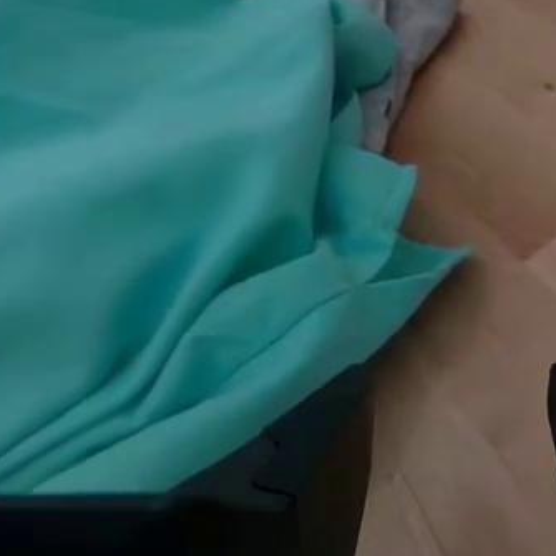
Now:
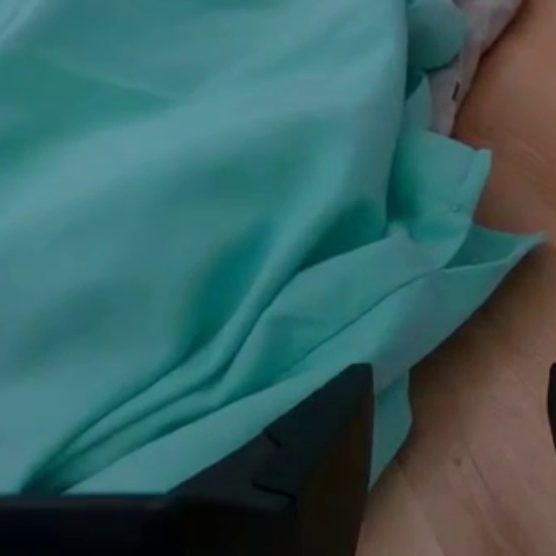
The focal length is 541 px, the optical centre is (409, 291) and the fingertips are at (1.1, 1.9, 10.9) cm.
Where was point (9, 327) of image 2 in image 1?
out of view
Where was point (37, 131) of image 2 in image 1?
out of view
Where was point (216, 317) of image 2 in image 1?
[137, 337]
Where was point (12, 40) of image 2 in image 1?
out of view
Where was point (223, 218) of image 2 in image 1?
[145, 234]
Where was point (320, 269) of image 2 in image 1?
[244, 286]
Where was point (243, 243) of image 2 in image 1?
[164, 260]
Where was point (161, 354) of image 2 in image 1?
[80, 376]
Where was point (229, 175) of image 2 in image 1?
[151, 191]
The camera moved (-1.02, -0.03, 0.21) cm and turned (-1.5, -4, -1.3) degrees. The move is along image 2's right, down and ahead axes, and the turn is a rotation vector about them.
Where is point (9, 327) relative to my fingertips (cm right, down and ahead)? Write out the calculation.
Match in image 1: out of view, so can't triangulate
Depth: about 14.1 cm
Right of the camera: about -10.6 cm
Down from the camera: about 1.0 cm
From the fingertips = (right, down, depth) - fingertips = (-10.6, 1.0, 14.1) - (1.1, 1.9, 10.9) = (-11.7, -0.9, 3.2) cm
Is that point where the fingertips would close? no
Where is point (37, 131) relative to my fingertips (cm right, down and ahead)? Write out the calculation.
Match in image 1: out of view, so can't triangulate
Depth: about 16.3 cm
Right of the camera: about -11.4 cm
Down from the camera: about -4.9 cm
From the fingertips = (right, down, depth) - fingertips = (-11.4, -4.9, 16.3) - (1.1, 1.9, 10.9) = (-12.5, -6.8, 5.4) cm
Is that point where the fingertips would close? no
